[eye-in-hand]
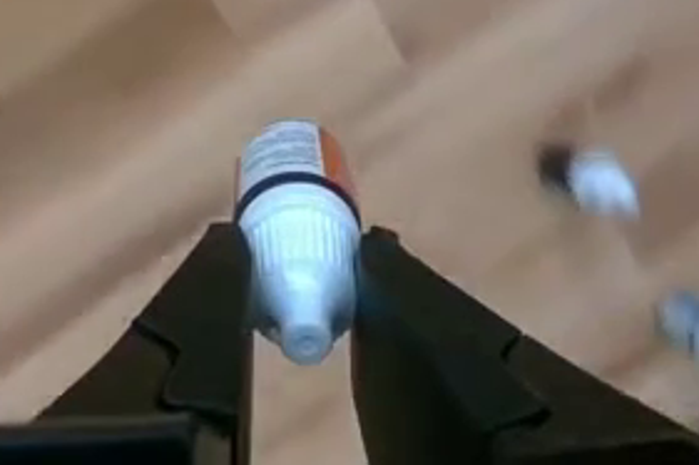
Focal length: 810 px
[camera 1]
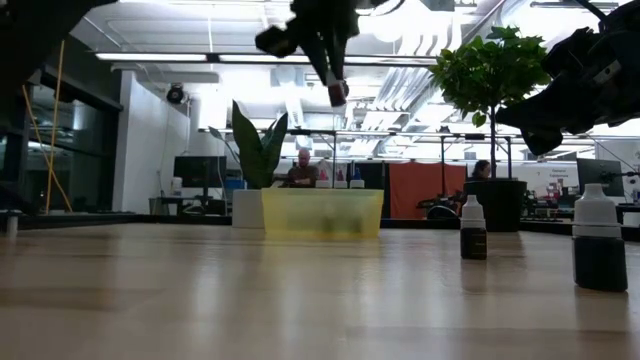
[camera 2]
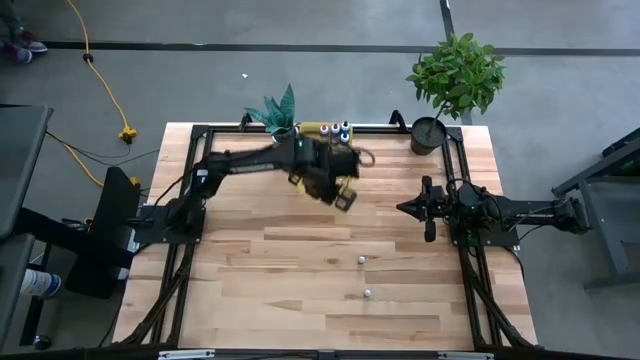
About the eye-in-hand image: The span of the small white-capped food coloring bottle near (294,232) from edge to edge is 1.4 centimeters.
